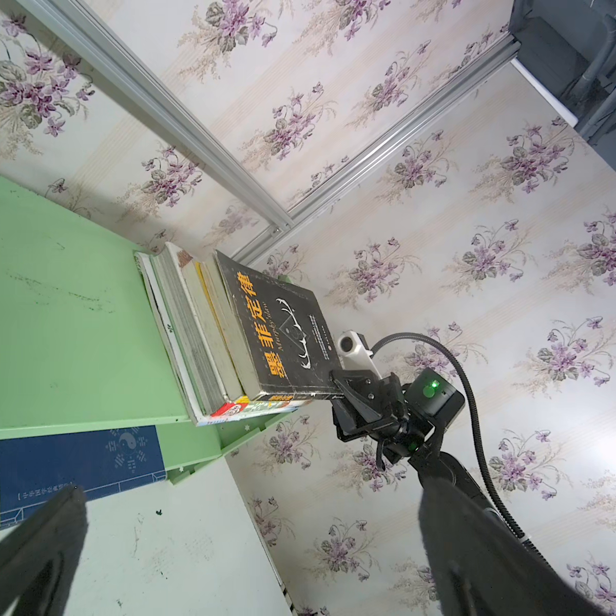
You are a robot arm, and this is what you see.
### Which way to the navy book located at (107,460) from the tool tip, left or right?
left

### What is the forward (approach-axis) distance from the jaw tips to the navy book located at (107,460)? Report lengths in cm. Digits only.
19.6

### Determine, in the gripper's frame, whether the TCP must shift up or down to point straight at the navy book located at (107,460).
down

